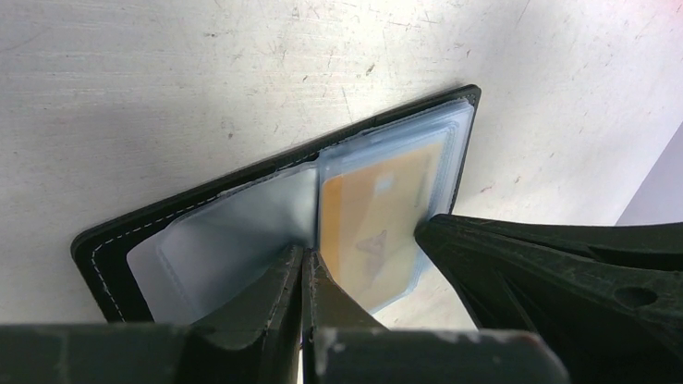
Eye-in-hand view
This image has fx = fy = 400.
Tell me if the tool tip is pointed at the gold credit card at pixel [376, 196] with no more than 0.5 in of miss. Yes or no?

no

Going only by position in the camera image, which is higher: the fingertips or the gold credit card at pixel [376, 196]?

the gold credit card at pixel [376, 196]

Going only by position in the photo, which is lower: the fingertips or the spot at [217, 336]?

the spot at [217, 336]

